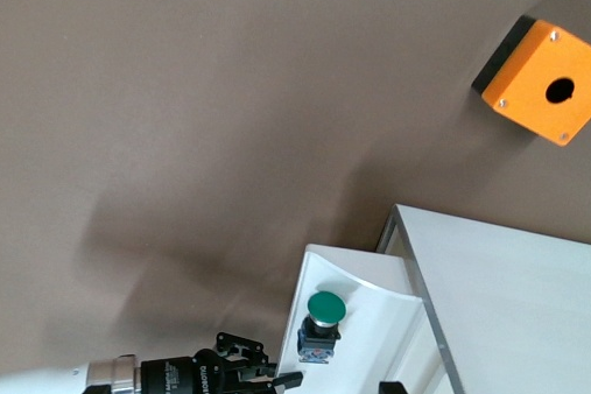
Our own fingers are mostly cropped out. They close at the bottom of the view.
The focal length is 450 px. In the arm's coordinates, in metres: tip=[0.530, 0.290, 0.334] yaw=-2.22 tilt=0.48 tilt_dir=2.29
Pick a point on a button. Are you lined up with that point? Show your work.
Button: at (322, 316)
Where the gripper would land: (295, 99)
Gap right in the picture ≈ 0.036 m
Gap up in the picture ≈ -0.176 m
Picture right, in the arm's axes = (cos(yaw), sin(yaw)) = (cos(-2.22), sin(-2.22)) = (-0.605, -0.797)
Picture up, in the arm's axes = (-sin(yaw), cos(yaw)) = (0.797, -0.605)
Move = gap right × picture right + gap up × picture up = 0.036 × (-0.605, -0.797) + (-0.176) × (0.797, -0.605) = (-0.162, 0.078) m
Target = tip + move = (0.530, 0.290) + (-0.162, 0.078) = (0.368, 0.368) m
Distance to move = √((-0.162)² + 0.078²) = 0.180 m
Lined up (within 0.02 m)? 0.180 ≥ 0.02, so no
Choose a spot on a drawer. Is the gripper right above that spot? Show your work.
Drawer: at (367, 382)
Where the gripper would land: (295, 99)
Gap right in the picture ≈ 0.097 m
Gap up in the picture ≈ -0.312 m
Picture right, in the arm's axes = (cos(yaw), sin(yaw)) = (cos(-2.22), sin(-2.22)) = (-0.605, -0.797)
Picture up, in the arm's axes = (-sin(yaw), cos(yaw)) = (0.797, -0.605)
Move = gap right × picture right + gap up × picture up = 0.097 × (-0.605, -0.797) + (-0.312) × (0.797, -0.605) = (-0.307, 0.111) m
Target = tip + move = (0.530, 0.290) + (-0.307, 0.111) = (0.223, 0.401) m
Distance to move = √((-0.307)² + 0.111²) = 0.326 m
Lined up (within 0.02 m)? 0.326 ≥ 0.02, so no
